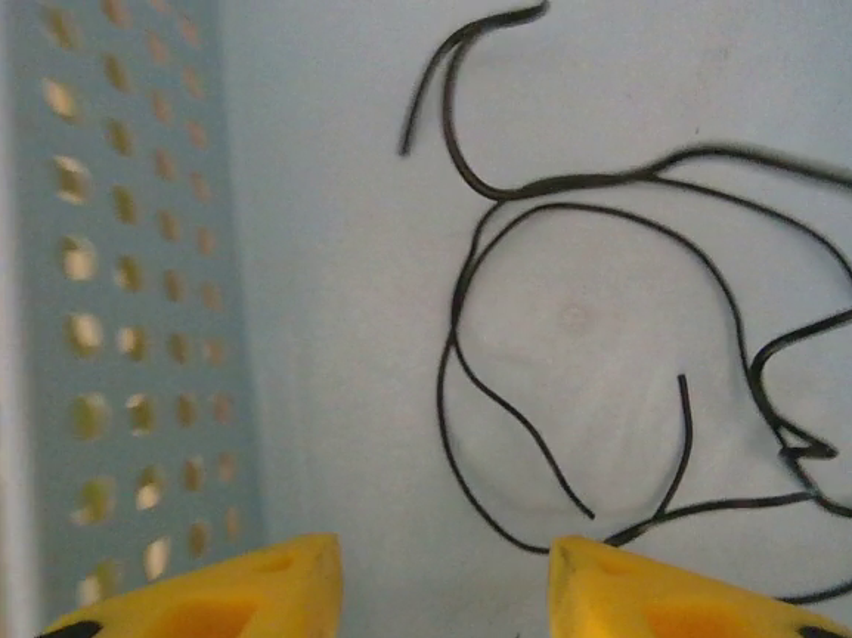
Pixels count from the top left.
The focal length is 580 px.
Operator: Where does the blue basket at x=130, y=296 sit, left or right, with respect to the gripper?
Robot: Pretty sure it's left.
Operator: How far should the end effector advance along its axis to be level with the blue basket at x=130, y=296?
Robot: About 1.7 inches along the axis.
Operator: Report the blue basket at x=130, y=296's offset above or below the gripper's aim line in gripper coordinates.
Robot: It's 1.2 inches up in the gripper's frame.
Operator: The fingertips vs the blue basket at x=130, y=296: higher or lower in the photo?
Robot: In the photo, the fingertips appear lower than the blue basket at x=130, y=296.
